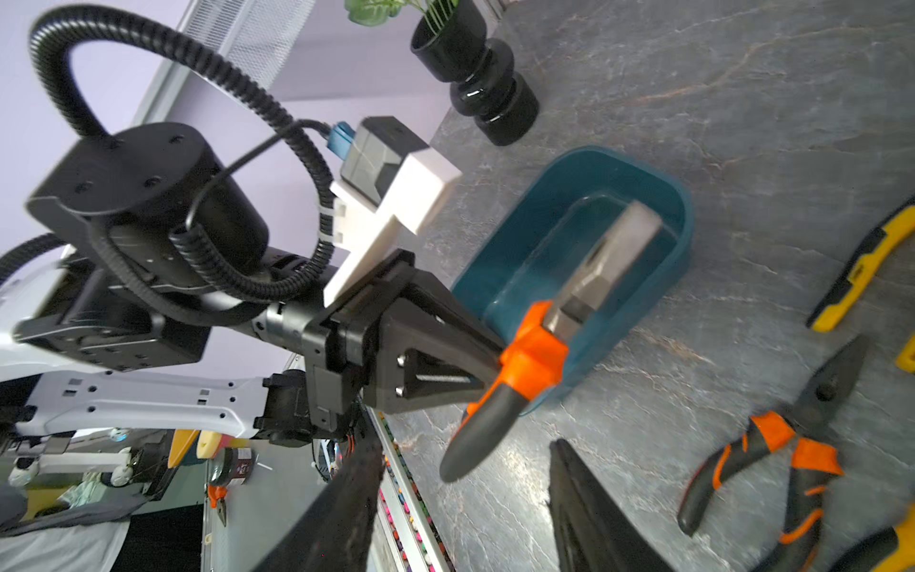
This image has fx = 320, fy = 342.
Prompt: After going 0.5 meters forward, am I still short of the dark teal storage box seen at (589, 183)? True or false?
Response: False

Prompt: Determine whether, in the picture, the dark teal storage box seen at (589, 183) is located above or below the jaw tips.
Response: In the picture, the dark teal storage box seen at (589, 183) is above the jaw tips.

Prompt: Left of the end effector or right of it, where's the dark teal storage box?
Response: To grasp the dark teal storage box, the jaws have to slide right.

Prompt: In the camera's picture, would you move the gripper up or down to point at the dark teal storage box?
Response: In the camera picture, the vertical way to aim at the dark teal storage box is up.

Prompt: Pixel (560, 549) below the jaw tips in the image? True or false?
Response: True.

